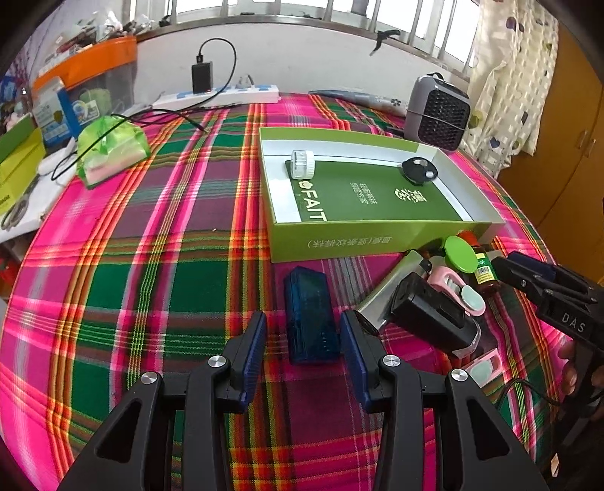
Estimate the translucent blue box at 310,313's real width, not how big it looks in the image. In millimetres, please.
~26 millimetres.

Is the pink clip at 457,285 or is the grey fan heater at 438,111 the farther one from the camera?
The grey fan heater.

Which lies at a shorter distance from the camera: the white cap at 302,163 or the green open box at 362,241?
The green open box.

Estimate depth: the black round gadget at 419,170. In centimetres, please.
~23.3 centimetres.

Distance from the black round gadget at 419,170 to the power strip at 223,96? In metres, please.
~0.362 metres.

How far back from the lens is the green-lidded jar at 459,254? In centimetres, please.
~14.0 centimetres.

